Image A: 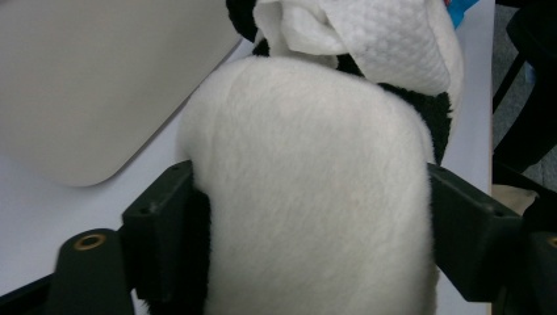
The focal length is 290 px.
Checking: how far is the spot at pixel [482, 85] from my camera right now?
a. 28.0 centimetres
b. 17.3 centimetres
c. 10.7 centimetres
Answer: a. 28.0 centimetres
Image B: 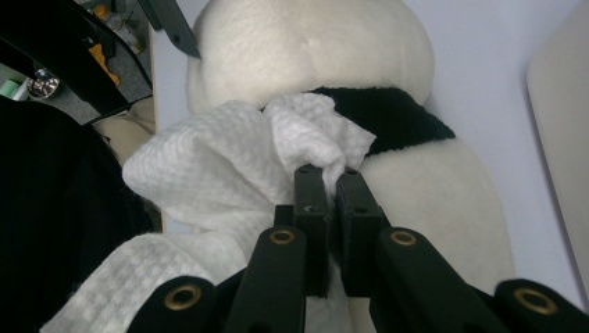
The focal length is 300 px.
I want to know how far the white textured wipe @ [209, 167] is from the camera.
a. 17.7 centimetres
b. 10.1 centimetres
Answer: b. 10.1 centimetres
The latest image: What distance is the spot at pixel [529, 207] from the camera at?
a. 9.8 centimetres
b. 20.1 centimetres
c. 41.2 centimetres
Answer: b. 20.1 centimetres
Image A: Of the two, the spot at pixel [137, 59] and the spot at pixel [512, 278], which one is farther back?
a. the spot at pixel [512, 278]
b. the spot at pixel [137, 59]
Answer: b. the spot at pixel [137, 59]
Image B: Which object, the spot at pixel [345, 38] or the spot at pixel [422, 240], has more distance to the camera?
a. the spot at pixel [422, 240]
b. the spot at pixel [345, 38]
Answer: b. the spot at pixel [345, 38]
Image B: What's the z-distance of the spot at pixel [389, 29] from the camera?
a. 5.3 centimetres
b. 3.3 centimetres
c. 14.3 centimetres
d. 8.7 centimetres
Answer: c. 14.3 centimetres
